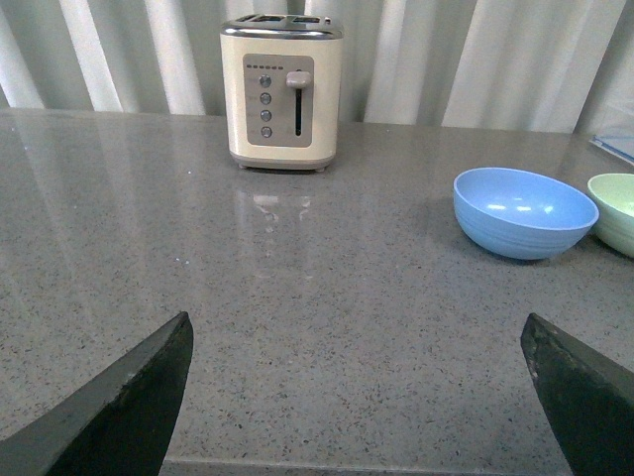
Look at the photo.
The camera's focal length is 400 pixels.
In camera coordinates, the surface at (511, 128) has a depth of 79 cm.
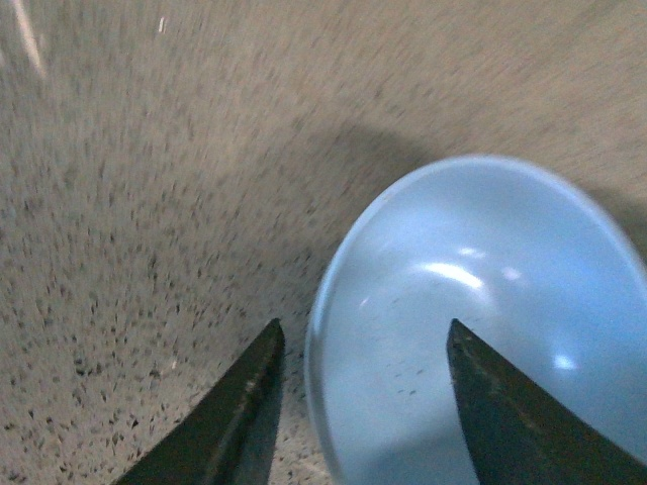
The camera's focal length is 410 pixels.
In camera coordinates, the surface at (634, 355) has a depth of 14 cm.
